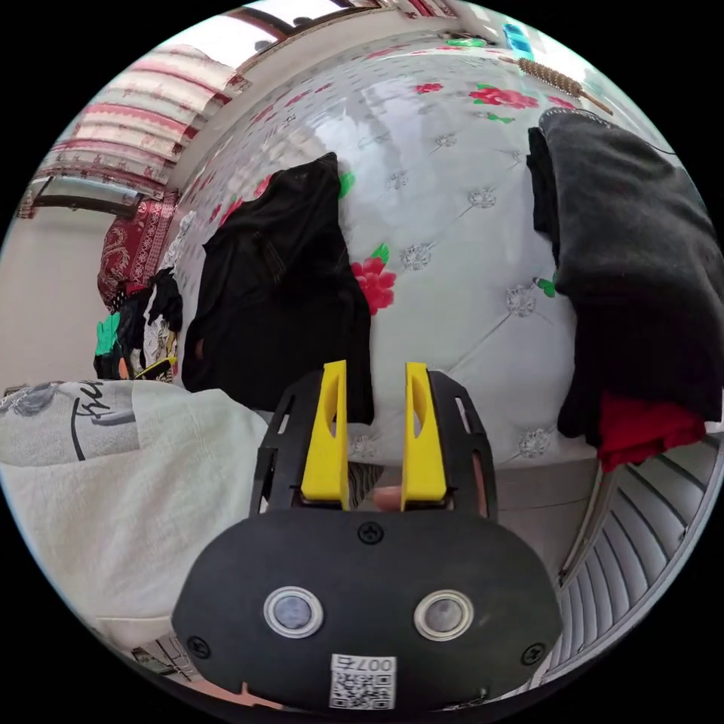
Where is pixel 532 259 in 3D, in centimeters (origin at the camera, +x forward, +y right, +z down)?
(16.9, 18.4, -12.2)

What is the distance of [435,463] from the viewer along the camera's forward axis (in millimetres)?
66

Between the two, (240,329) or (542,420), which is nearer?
(542,420)

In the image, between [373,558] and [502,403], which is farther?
[502,403]

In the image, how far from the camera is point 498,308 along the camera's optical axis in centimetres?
18.9

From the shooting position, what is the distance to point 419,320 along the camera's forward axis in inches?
8.95

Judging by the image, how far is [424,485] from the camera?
60 millimetres

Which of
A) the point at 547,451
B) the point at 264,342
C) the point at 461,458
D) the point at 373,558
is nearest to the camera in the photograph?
the point at 373,558

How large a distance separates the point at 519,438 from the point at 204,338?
0.670 m

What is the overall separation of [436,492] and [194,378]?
62.6cm

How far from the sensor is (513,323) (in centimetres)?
18.2

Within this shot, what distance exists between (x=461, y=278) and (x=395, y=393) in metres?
0.149

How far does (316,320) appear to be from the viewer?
0.289 meters

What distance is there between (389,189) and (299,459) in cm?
34.9

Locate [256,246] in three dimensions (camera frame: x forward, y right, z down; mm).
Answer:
(367, -228, -263)

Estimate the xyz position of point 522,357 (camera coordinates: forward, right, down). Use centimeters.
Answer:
(17.9, 15.9, -1.4)

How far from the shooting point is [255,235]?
0.368 metres

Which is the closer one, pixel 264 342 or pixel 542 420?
pixel 542 420

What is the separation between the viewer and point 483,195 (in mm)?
188

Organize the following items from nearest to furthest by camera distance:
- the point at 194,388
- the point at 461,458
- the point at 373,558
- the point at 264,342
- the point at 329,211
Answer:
the point at 373,558 < the point at 461,458 < the point at 329,211 < the point at 264,342 < the point at 194,388

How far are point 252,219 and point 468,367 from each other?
543 mm

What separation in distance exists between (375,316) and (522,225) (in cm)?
21.6

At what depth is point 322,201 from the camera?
10.89 inches
